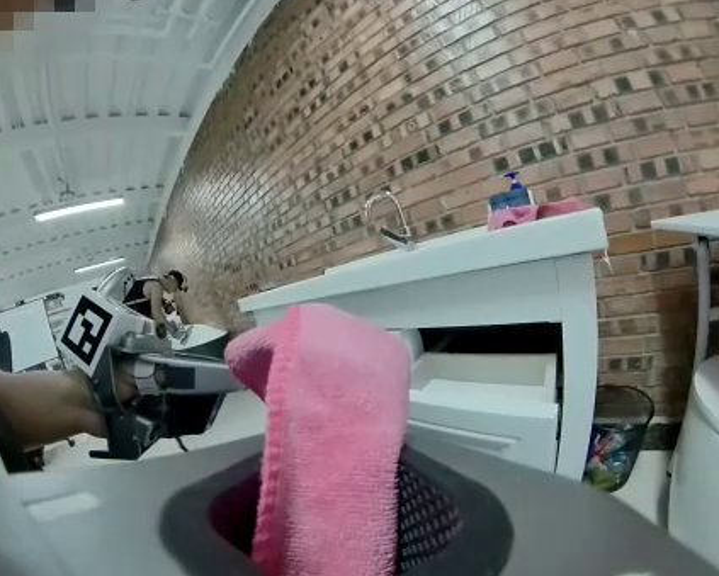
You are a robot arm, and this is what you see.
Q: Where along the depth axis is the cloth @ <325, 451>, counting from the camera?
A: 76 mm from the camera.
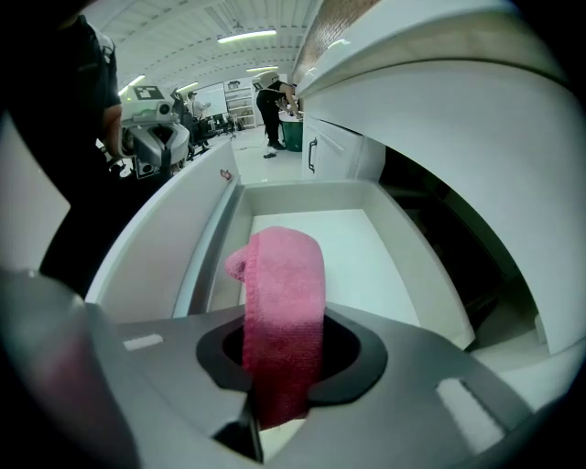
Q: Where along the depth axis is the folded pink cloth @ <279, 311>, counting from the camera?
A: 69 mm from the camera.
